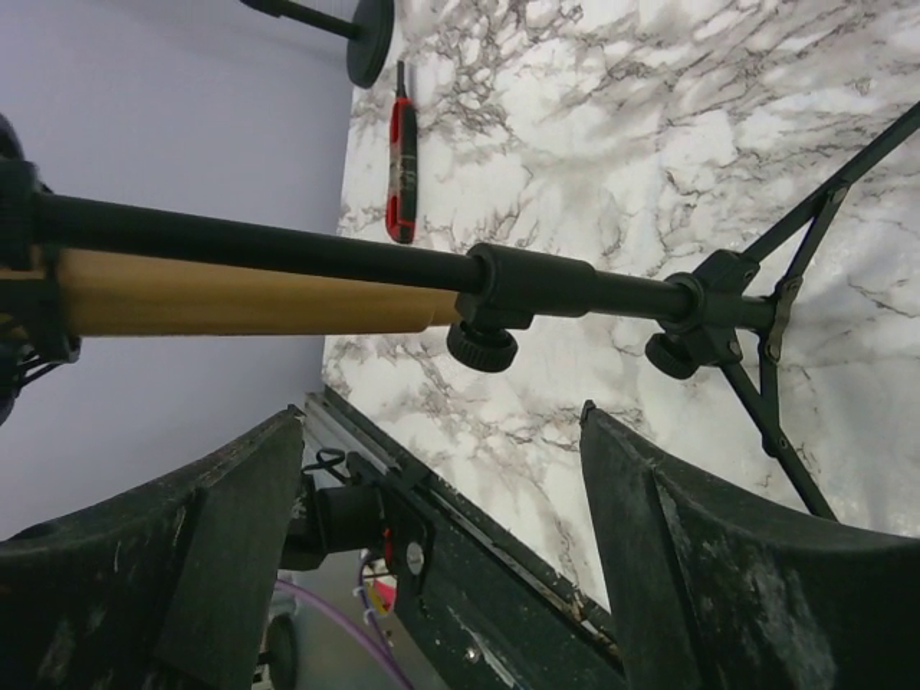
What is the longest dimension of the black rod seen at [81, 223], in centimetres? Use a full sentence. Answer: The longest side of the black rod seen at [81, 223] is approximately 9.9 cm.
Tell me which of the black rod seen at [81, 223] and the stand seen at [368, 32] is more distant from the lens. Use a full sentence. Answer: Comparing the stand seen at [368, 32] and the black rod seen at [81, 223], the more distant object is the stand.
